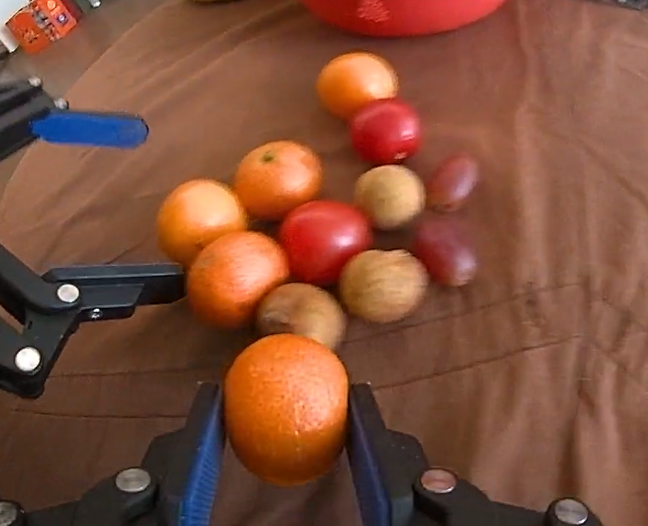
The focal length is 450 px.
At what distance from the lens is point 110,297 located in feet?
0.453

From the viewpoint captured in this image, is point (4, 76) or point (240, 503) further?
point (4, 76)

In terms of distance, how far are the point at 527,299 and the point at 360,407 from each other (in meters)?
0.077

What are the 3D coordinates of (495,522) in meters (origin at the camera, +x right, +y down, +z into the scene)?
(0.029, 0.042, 0.061)

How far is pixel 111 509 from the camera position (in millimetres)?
61

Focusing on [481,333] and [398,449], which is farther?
[481,333]

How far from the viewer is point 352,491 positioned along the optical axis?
0.412 ft

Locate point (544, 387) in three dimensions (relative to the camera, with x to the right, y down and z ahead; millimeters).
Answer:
(69, 38, 125)

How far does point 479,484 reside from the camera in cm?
11.5

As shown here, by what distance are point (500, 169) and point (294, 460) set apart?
141 mm

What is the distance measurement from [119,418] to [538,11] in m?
0.323

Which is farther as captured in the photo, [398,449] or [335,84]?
[335,84]

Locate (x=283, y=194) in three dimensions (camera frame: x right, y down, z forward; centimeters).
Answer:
(-1.6, -2.7, 17.5)

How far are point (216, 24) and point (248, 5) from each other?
3.3 cm

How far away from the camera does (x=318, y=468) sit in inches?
3.87

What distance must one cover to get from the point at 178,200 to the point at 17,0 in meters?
3.449

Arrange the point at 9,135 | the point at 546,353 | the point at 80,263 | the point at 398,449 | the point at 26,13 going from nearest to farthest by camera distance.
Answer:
the point at 398,449 < the point at 546,353 < the point at 9,135 < the point at 80,263 < the point at 26,13

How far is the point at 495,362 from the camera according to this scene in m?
0.135

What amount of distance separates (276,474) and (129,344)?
112 millimetres

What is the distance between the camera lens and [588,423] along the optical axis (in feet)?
0.377

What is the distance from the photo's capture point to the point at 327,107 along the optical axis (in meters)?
0.206

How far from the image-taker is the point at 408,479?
75 mm

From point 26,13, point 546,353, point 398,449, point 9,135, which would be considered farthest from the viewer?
point 26,13
